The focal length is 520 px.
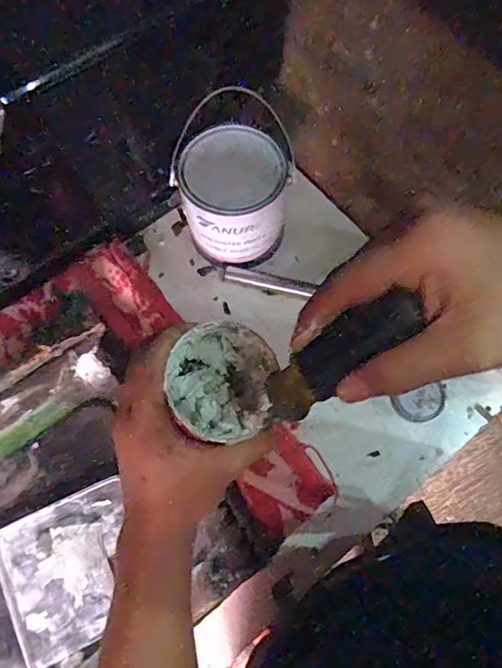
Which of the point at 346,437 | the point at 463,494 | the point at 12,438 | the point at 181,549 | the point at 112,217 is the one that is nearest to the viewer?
the point at 181,549

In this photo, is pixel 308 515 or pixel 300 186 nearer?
pixel 308 515

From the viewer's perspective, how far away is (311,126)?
777 mm

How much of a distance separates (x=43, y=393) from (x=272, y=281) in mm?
353

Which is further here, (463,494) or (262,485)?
(463,494)

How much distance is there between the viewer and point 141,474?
310 millimetres

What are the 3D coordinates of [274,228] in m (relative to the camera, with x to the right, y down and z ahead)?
(0.037, -0.161, 0.793)

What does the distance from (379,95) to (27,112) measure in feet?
1.55

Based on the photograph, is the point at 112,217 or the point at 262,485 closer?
the point at 262,485

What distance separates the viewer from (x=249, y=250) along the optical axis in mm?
752

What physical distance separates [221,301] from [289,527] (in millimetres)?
335

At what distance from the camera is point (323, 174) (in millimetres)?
834

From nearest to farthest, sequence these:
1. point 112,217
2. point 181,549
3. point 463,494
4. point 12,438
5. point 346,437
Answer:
1. point 181,549
2. point 12,438
3. point 346,437
4. point 112,217
5. point 463,494

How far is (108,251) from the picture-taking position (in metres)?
0.76

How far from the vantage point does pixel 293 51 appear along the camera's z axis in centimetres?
69.9

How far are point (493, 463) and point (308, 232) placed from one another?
88.5 centimetres

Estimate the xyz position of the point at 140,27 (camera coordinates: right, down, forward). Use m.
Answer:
(-0.150, -0.415, 0.702)

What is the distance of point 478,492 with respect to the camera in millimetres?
1273

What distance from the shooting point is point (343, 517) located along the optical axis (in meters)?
0.68

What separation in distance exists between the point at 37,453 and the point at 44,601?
16.6 cm

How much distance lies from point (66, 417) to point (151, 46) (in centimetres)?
51.6

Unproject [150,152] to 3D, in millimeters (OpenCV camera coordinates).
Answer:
(-151, -273, 778)

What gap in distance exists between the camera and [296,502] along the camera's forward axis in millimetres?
675
